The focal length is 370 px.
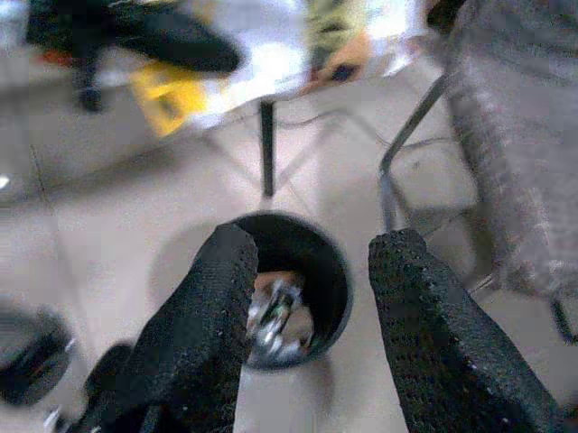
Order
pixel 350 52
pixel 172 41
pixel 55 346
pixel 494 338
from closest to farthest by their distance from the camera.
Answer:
pixel 494 338, pixel 172 41, pixel 350 52, pixel 55 346

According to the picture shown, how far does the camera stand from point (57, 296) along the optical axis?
727 mm

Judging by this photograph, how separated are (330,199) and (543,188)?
494mm

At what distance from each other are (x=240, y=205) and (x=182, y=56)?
0.63 m

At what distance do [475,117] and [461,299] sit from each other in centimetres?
51.5

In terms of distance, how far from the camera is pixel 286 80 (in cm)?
28.8

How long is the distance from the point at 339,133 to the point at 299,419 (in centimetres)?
66.2

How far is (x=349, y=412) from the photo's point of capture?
666 mm

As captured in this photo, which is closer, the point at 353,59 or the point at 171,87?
the point at 171,87

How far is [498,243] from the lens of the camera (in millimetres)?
441

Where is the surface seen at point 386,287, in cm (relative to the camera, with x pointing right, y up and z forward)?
(2.4, -1.8, 9.0)

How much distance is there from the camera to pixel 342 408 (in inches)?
26.35

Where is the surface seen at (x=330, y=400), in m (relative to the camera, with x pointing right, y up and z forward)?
(0.076, -0.345, 0.675)

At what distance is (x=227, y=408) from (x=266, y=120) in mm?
644

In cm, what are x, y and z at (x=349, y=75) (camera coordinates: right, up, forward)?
(5.2, 12.0, 31.9)

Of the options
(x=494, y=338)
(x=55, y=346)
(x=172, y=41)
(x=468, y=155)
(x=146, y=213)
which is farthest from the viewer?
(x=146, y=213)

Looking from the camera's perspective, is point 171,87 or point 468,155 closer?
point 171,87

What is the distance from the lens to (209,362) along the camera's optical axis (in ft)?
0.19

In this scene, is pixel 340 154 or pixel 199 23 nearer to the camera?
pixel 199 23

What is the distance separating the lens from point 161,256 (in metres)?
0.79

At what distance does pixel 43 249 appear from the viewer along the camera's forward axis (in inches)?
30.60

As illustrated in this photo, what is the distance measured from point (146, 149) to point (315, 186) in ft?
1.42

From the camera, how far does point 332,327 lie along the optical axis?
539mm
